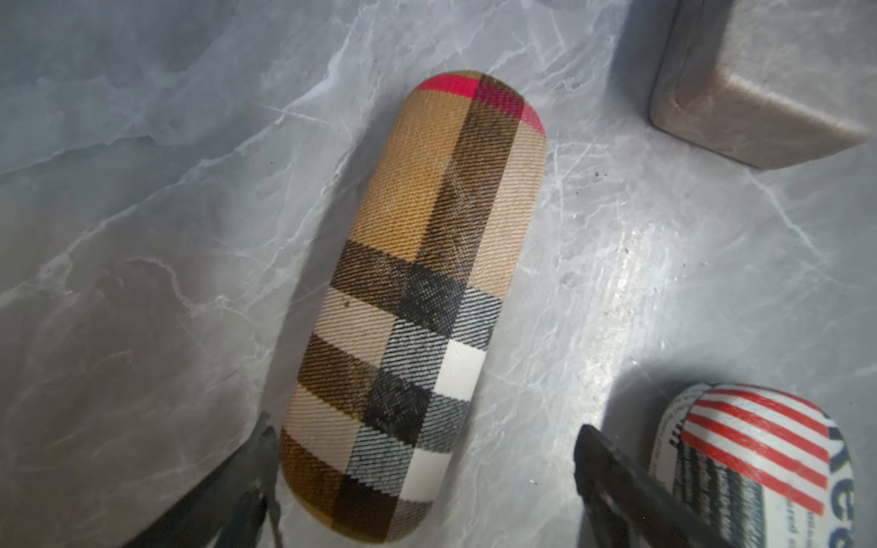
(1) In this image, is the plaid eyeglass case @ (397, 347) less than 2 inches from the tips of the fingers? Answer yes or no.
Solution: Yes
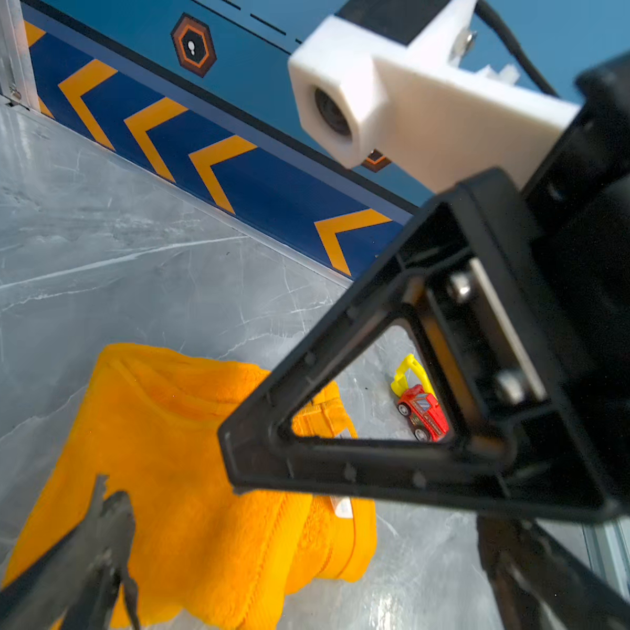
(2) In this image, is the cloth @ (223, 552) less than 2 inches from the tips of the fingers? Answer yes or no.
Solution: No
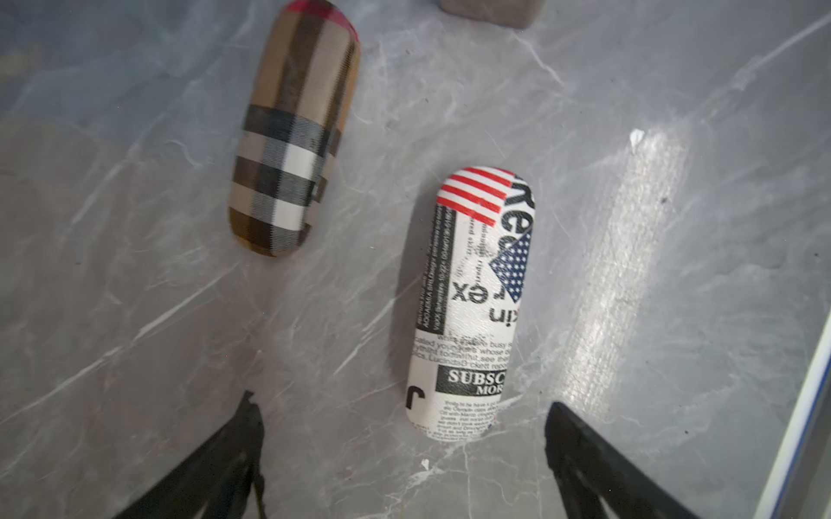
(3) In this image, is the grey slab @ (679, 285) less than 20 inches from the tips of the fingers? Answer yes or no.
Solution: Yes
